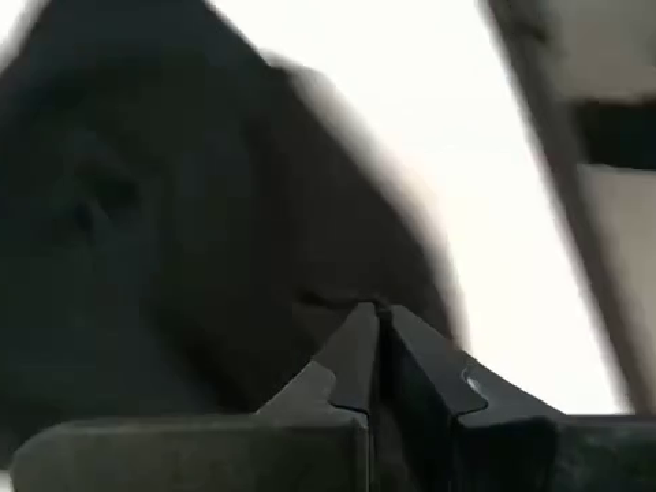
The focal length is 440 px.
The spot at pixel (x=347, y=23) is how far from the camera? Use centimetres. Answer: It's roughly 22.4 centimetres from the lens.
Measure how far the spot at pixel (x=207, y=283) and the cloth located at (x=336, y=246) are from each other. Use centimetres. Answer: Around 6.8 centimetres, point to point.
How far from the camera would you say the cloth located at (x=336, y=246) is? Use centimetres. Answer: 22.6 centimetres.
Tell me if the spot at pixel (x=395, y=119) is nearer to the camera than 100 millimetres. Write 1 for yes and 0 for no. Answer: 0
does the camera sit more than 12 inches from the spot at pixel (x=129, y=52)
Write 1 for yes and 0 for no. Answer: 0
